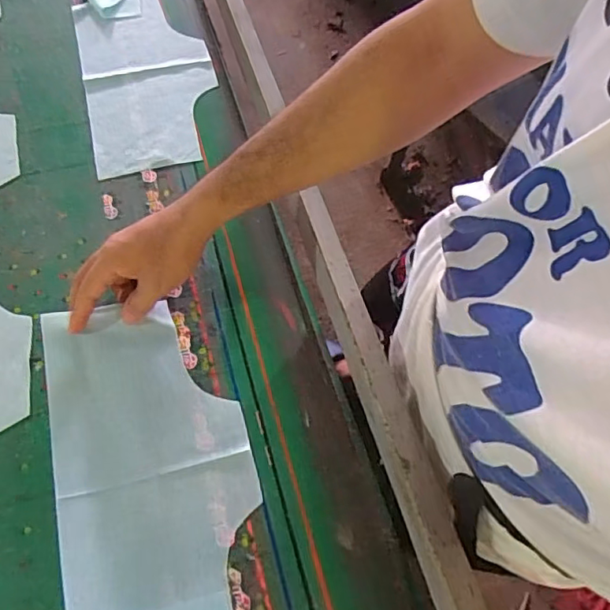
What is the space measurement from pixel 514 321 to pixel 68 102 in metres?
0.59

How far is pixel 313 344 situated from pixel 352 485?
0.13 m

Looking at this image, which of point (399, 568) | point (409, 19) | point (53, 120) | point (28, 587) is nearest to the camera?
point (409, 19)

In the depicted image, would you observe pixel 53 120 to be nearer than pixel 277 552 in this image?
No

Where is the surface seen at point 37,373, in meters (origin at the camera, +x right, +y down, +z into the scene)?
(-0.256, 0.065, 0.503)

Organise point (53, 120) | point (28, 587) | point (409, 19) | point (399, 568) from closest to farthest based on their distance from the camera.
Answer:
1. point (409, 19)
2. point (28, 587)
3. point (399, 568)
4. point (53, 120)

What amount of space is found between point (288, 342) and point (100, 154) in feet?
1.05

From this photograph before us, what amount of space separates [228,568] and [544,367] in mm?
305

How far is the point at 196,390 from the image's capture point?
1.660 ft

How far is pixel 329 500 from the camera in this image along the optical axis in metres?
0.49

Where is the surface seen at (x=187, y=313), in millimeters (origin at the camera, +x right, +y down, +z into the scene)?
(-119, 7, 538)

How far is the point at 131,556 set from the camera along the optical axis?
446mm

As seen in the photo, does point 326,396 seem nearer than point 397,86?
No

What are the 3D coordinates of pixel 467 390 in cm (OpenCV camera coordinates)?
(10.6, 5.5, 37.8)

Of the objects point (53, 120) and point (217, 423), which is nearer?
point (217, 423)

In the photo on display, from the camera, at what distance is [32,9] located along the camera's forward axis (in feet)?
2.37

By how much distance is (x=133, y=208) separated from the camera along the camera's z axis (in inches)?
23.05

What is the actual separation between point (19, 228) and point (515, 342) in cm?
50.7

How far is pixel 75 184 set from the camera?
590mm

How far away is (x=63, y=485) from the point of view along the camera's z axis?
455 millimetres

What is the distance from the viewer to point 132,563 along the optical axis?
44.4 centimetres

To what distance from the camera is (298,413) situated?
507 millimetres

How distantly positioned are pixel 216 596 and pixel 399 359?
0.874 feet
